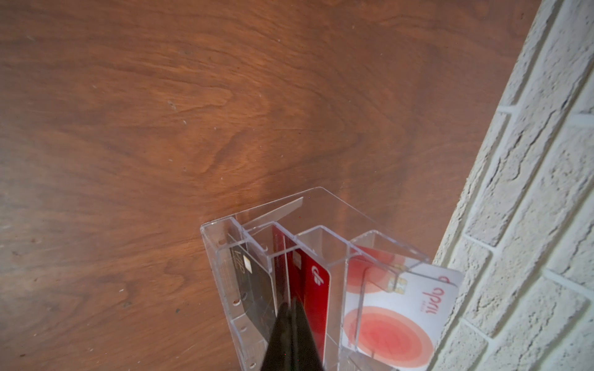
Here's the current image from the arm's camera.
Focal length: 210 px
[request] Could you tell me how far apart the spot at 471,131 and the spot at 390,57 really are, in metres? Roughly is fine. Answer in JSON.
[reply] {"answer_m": 0.20}
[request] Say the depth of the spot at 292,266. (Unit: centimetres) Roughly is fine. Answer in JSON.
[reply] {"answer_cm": 13}
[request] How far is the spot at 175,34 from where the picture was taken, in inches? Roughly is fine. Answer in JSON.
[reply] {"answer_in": 4}
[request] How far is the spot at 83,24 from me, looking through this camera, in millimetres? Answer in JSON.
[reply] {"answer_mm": 91}
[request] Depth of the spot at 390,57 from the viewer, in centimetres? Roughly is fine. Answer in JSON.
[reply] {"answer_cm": 17}
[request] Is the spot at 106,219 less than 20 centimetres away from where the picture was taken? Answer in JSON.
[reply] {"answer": true}
